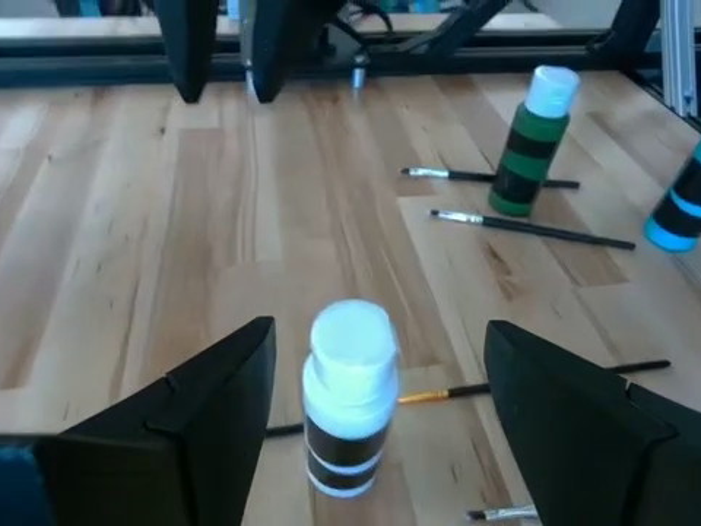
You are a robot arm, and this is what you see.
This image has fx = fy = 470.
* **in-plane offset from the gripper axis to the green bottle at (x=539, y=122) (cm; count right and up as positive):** 11.3, 4.0
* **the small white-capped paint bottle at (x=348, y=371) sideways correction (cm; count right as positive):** -0.8
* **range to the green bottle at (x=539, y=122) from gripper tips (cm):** 24.2
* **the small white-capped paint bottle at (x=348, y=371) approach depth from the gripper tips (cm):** 2.4
